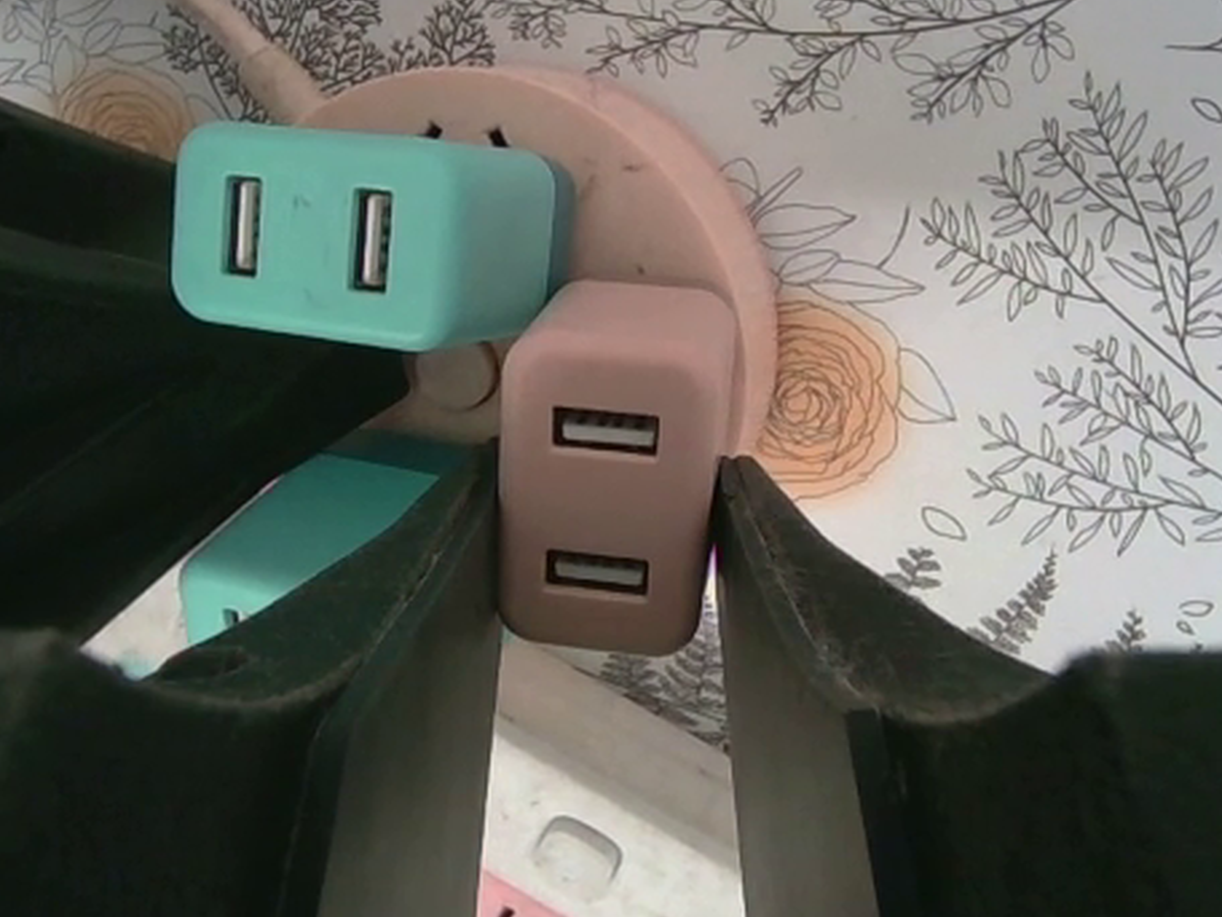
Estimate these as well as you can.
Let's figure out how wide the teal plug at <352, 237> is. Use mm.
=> Just about 25 millimeters.
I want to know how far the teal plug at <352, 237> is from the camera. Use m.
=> I'd estimate 0.126 meters.
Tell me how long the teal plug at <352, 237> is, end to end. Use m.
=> It comes to about 0.053 meters.
